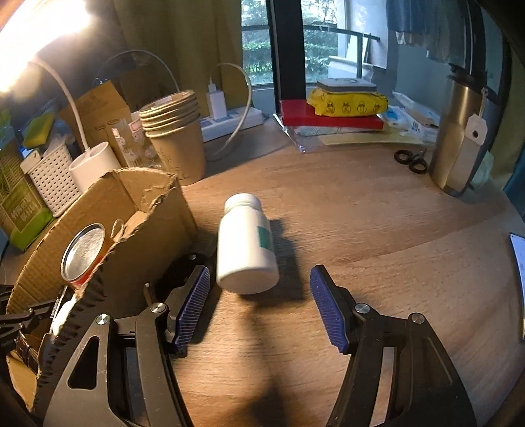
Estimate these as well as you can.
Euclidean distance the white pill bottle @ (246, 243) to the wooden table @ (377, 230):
12.9cm
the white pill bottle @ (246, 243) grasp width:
4.0cm
